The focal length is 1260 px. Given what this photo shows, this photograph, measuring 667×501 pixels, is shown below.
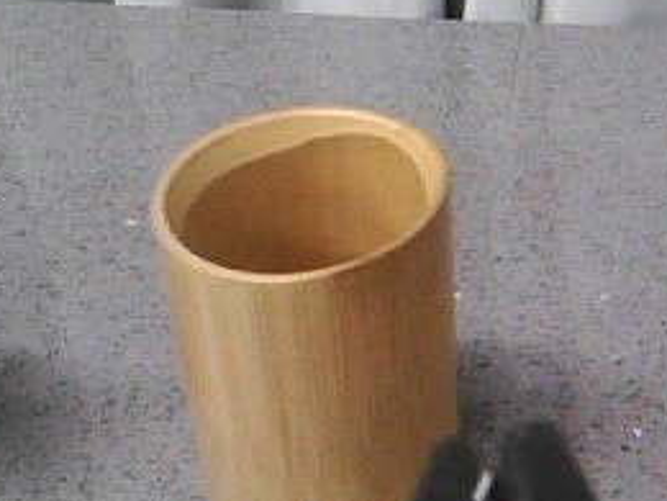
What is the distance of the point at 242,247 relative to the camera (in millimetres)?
384

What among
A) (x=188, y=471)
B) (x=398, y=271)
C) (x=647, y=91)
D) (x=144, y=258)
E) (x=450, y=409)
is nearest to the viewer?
(x=398, y=271)

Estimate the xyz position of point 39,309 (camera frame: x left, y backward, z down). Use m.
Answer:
(0.114, -0.517, 0.023)

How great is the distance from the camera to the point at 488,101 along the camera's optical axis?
61.6 centimetres

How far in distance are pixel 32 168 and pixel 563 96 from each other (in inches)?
9.93

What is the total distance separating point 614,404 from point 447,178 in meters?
0.15

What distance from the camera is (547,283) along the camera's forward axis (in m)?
0.50

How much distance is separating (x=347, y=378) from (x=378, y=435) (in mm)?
26

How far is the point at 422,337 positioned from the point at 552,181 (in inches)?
9.28

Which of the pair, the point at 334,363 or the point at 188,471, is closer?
the point at 334,363

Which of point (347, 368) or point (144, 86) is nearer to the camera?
point (347, 368)

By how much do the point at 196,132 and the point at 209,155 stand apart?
250 mm

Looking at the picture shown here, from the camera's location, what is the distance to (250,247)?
1.270 ft

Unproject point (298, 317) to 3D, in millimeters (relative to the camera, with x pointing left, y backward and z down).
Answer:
(8, -318, 16)

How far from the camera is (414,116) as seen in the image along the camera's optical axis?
0.61 m

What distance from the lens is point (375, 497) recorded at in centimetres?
36.4

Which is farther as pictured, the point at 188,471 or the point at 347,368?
the point at 188,471

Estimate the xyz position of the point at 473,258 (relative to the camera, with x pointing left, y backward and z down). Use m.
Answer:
(-0.058, -0.521, 0.003)

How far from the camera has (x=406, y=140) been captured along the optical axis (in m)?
0.36

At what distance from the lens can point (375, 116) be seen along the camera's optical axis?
1.215ft

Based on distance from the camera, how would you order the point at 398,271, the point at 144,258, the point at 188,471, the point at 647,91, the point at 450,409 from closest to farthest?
the point at 398,271, the point at 450,409, the point at 188,471, the point at 144,258, the point at 647,91

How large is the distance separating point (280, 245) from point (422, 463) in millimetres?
80

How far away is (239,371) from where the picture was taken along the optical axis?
333 millimetres
